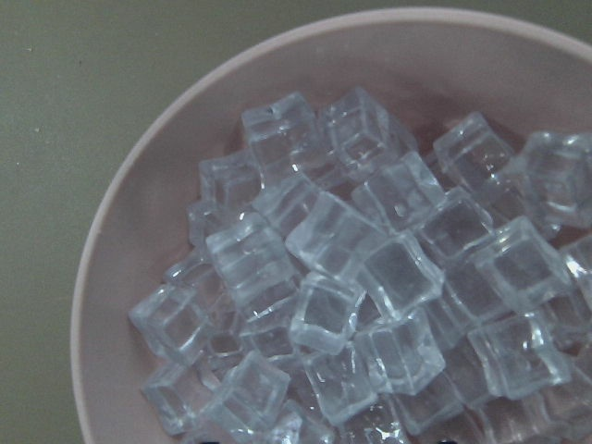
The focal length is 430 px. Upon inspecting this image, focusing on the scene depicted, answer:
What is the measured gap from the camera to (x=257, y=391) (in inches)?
6.39

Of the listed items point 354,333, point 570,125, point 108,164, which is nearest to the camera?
point 570,125

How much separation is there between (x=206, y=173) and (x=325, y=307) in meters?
0.065

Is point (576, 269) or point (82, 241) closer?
point (576, 269)

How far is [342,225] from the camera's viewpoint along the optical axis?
147 mm

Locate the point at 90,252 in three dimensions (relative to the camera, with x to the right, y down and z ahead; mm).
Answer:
(-67, 9, 140)

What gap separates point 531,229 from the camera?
14.5 centimetres

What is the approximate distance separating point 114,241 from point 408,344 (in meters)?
0.108

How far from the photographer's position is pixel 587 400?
147mm

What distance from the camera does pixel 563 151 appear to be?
0.439 feet

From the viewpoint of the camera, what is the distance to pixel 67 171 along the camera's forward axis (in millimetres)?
256

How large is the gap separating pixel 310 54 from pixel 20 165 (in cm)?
22.1

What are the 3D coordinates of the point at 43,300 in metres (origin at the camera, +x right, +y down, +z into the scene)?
(-0.154, 0.046, 0.262)

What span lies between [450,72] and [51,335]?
261mm

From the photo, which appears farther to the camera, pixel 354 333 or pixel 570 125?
pixel 354 333

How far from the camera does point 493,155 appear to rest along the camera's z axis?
149 millimetres

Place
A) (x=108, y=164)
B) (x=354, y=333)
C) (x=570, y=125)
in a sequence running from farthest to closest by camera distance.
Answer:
1. (x=108, y=164)
2. (x=354, y=333)
3. (x=570, y=125)

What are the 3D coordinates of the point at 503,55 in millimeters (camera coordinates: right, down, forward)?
(57, -47, 118)

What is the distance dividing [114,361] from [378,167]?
116 mm

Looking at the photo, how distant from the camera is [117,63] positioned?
9.72 inches

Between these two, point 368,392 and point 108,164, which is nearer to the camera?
point 368,392

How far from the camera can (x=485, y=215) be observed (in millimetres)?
151

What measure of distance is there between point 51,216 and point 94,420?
159mm
